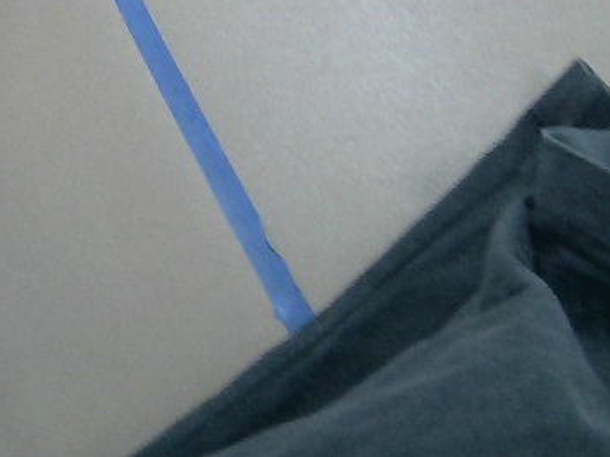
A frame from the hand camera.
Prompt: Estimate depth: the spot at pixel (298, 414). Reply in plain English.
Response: 23.8 cm or so.

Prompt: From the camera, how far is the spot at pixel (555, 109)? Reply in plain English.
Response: Close to 26.7 cm.

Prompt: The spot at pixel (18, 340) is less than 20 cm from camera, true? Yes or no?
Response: no

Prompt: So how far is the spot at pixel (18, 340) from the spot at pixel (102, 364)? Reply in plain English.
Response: Somewhere around 3.1 cm.

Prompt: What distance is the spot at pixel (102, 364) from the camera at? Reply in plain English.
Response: Estimated at 25.3 cm.

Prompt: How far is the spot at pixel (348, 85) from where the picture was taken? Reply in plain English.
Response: 28.2 cm from the camera.

